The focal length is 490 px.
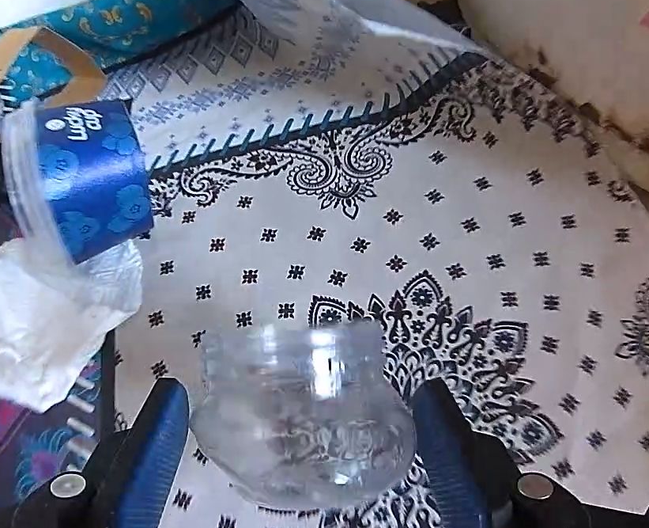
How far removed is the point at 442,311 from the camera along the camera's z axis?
0.561ft

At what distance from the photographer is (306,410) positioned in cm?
13.0

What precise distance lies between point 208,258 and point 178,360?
45 mm

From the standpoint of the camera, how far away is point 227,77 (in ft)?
0.840

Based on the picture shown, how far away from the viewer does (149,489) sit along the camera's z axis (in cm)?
8.1

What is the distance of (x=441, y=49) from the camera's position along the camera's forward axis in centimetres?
16.8

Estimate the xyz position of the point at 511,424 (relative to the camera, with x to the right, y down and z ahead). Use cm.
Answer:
(6.3, 5.3, 14.7)

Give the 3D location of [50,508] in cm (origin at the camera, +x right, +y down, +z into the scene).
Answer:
(-4.3, 3.9, 6.2)

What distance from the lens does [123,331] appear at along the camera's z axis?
185 millimetres

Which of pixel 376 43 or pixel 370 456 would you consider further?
pixel 376 43

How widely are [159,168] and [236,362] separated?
132 mm

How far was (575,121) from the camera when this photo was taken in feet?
0.522

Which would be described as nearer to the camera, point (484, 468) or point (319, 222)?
point (484, 468)

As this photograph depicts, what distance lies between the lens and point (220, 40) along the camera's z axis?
27.2cm

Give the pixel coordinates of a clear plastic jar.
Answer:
(303, 421)

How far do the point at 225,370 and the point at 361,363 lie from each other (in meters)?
0.039

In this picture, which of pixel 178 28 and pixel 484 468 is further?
pixel 178 28

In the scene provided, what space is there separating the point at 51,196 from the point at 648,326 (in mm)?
225
